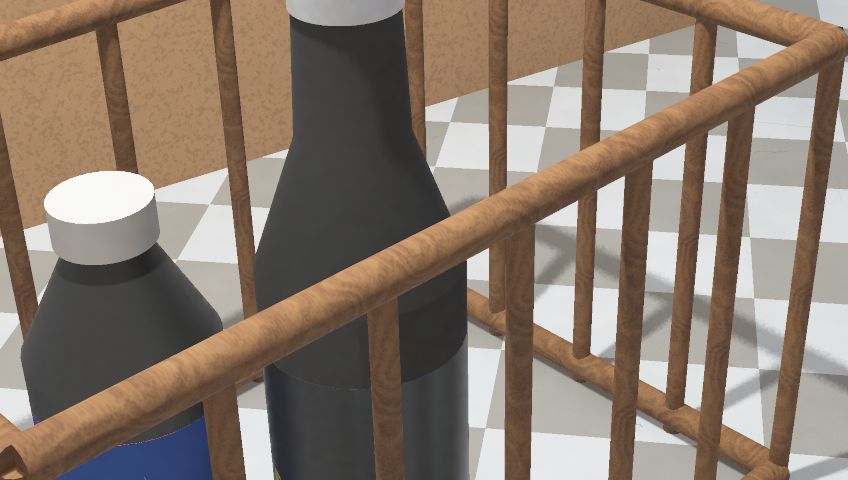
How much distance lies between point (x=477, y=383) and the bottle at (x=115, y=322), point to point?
approx 0.218 m
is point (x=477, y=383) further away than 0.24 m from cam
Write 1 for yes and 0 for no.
1
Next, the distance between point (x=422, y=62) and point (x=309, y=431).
Somewhere around 0.224 m.
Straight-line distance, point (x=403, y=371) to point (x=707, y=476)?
Straight line: 0.139 m.
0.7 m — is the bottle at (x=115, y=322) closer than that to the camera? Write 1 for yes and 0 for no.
1
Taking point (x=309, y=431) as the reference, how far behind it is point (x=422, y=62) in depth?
Point (x=422, y=62) sits 0.182 m further back.
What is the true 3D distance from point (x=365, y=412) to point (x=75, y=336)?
roughly 0.083 m
